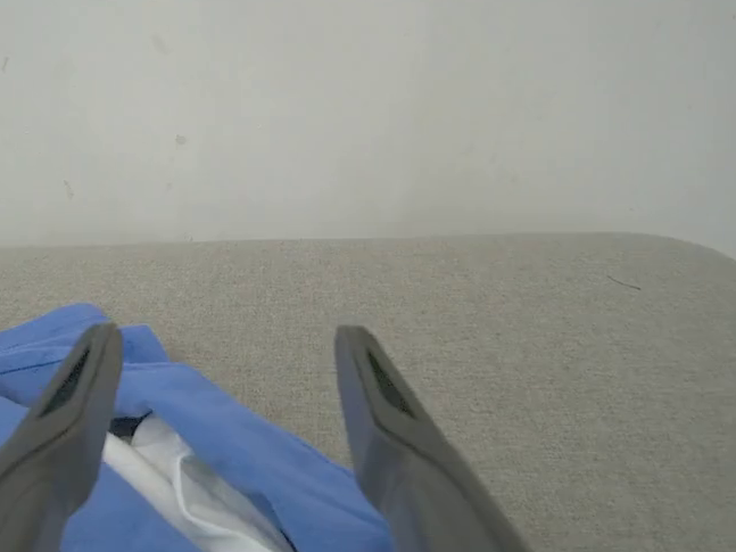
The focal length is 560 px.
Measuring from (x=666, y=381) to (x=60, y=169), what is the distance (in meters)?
0.53

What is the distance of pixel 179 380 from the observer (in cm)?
21.3

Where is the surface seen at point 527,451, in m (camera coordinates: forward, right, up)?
(0.284, 0.071, -0.081)

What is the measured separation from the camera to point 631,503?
0.27 meters

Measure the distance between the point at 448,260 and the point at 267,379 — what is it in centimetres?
19.2

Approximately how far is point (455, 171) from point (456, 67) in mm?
101

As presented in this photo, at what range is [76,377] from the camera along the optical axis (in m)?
0.09

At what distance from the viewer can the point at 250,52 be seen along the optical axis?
0.48 m

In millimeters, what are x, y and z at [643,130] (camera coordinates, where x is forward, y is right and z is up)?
(582, 246, 134)

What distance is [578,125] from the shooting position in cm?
57.1

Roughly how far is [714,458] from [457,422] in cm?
11.5

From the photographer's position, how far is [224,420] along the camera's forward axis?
0.20m

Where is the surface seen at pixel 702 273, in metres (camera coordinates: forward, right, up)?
(0.466, 0.235, 0.002)

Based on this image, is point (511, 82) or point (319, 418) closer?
point (319, 418)

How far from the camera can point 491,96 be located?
54.2cm

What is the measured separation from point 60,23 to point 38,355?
1.097ft

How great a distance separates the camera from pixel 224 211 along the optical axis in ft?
1.88

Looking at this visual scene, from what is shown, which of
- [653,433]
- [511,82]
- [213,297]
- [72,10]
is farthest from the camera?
[511,82]

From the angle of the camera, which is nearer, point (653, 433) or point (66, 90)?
point (653, 433)

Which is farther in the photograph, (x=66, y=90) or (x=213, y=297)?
(x=66, y=90)

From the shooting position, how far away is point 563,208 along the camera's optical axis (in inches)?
24.52

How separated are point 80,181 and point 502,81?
1.364 ft

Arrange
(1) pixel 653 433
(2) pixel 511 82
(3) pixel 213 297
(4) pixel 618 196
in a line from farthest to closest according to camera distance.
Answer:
(4) pixel 618 196, (2) pixel 511 82, (3) pixel 213 297, (1) pixel 653 433
